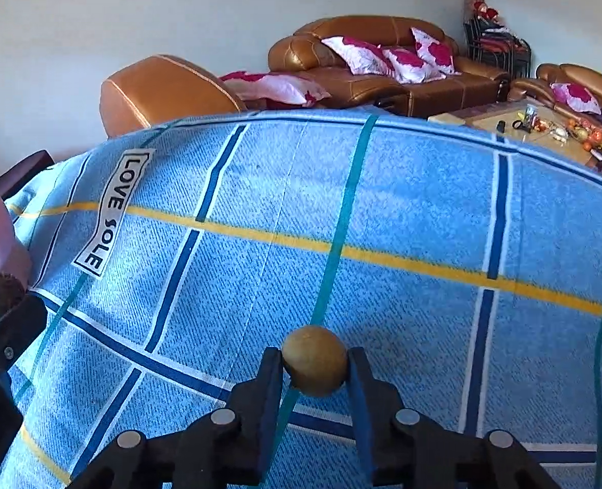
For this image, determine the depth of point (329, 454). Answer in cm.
10.1 cm
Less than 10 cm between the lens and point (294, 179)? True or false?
false
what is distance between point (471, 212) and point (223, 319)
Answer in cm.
13.3 cm
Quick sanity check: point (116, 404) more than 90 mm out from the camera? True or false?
true
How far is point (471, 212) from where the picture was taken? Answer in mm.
138 mm
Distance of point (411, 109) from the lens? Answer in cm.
173.1 cm
